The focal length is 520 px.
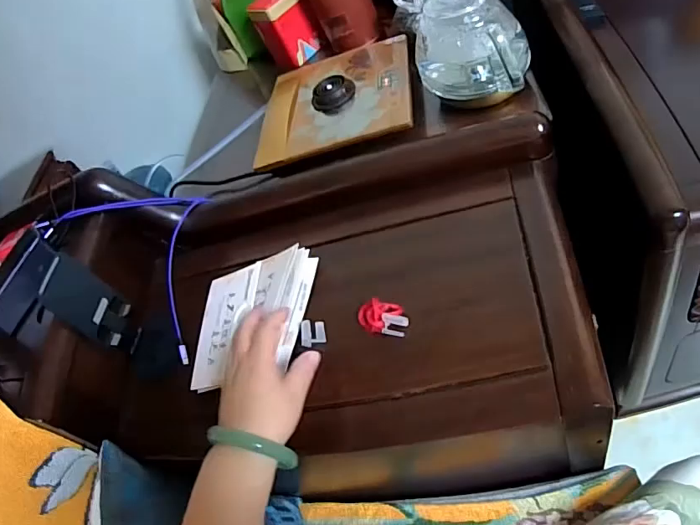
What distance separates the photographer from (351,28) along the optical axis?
817 mm

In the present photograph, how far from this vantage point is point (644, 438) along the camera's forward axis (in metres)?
0.827

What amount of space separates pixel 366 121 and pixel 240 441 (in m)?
0.438

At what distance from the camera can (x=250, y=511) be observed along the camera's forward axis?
1.152ft

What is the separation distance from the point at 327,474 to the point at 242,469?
0.330 metres

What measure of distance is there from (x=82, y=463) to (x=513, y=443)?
0.525 meters

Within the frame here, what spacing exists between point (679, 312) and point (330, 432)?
0.435 meters

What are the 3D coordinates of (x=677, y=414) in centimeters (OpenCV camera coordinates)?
(61.3, 30.4, 81.0)

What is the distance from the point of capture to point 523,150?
20.96 inches

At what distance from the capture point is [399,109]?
0.645m

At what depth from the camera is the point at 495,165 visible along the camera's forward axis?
0.541 metres

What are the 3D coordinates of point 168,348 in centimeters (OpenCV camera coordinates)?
(-22.5, 10.7, 60.5)

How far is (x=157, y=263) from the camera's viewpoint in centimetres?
65.6

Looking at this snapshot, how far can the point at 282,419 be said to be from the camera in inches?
15.40

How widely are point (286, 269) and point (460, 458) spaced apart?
1.084 feet

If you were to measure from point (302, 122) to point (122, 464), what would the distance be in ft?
1.671

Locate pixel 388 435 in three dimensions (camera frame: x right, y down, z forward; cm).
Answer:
(3.3, 15.9, 45.5)

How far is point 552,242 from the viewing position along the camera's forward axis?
0.455 meters
